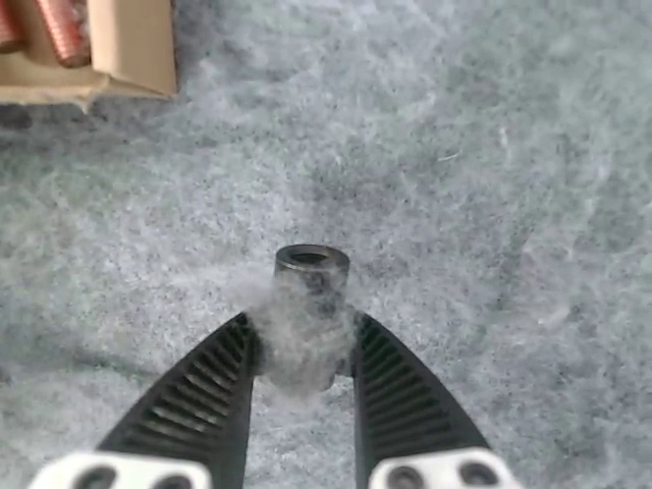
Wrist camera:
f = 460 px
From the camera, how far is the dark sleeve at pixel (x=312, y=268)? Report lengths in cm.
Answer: I'd say 11 cm.
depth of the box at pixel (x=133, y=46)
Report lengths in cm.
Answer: 11 cm, roughly.
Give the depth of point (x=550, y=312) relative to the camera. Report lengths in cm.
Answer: 14 cm or so.
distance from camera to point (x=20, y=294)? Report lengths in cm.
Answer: 15 cm or so.
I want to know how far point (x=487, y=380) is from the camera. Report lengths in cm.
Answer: The depth is 15 cm.
